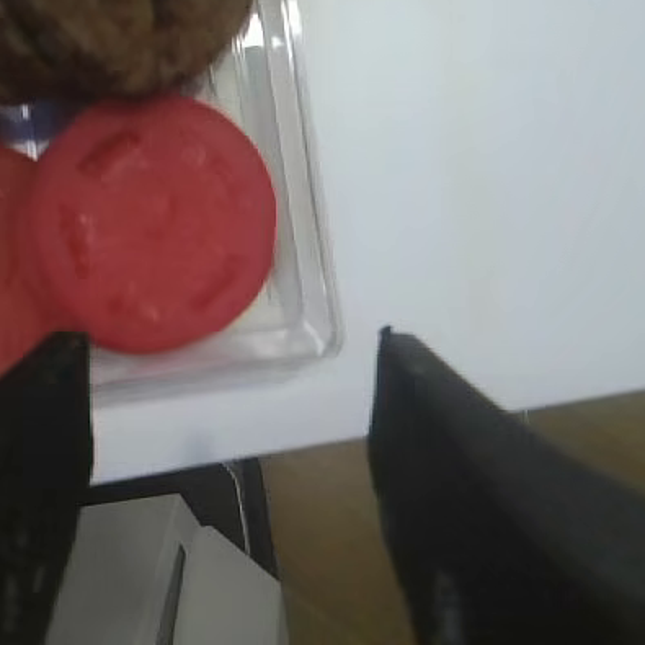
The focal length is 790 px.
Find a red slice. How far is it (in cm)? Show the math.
Pixel: (154, 200)
Opposite edges: (29, 237), (275, 213)
Apparent size = sqrt((275 - 29)^2 + (237 - 213)^2) = 247 px
Real size ≈ 8.0 cm
Distance = focal length * real size / apparent size = 790 * 8.0 / 247 = 25.6 cm
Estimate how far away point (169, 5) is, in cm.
24.4
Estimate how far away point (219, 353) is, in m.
0.282
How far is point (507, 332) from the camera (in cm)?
28.3
